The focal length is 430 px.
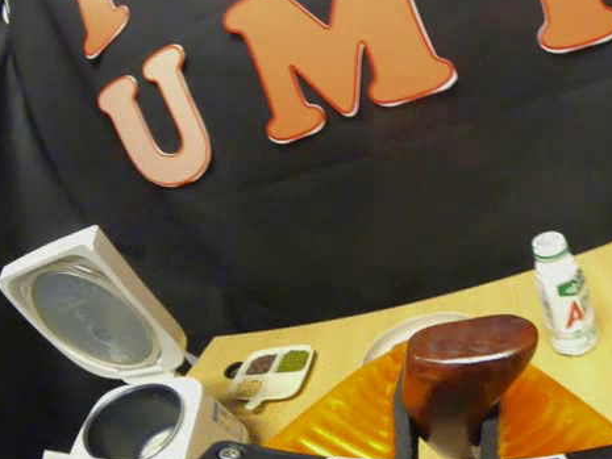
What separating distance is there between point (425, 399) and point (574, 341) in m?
0.45

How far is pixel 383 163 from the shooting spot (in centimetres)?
76.8

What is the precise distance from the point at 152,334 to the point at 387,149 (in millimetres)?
539

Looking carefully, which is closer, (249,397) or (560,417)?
(560,417)

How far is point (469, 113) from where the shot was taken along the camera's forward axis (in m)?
0.66

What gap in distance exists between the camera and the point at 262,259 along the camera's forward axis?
100.7 centimetres

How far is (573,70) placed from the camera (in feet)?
1.79

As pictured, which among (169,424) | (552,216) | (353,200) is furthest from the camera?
(353,200)

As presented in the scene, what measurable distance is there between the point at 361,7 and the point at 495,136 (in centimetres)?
35.4

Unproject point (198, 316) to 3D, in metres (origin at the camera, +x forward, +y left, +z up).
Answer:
(1.262, 0.346, -0.307)

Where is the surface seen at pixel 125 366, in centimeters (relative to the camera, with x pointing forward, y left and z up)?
(65.6, 33.2, -27.5)

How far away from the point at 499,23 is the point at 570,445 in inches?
27.68

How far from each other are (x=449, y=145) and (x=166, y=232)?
31.13 inches

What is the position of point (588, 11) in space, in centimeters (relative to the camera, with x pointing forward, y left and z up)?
(48.3, -44.2, 40.1)

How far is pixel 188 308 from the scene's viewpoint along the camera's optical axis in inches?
49.57

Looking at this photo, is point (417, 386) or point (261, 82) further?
point (261, 82)

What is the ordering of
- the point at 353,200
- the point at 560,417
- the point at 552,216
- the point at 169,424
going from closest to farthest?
the point at 560,417, the point at 169,424, the point at 552,216, the point at 353,200

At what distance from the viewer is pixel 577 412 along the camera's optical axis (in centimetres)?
8.7

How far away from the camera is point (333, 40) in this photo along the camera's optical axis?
68.3 cm

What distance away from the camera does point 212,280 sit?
1141 mm

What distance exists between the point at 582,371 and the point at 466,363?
1.555 ft

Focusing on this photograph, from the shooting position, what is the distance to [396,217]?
2.669 feet

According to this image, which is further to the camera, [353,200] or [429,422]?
[353,200]
